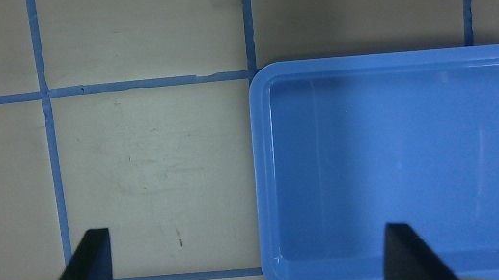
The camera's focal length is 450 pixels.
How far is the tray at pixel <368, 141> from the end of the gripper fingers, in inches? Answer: 15.3 inches.
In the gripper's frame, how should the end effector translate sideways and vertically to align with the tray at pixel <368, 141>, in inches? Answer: Right by 6.5 inches; down by 2.3 inches.
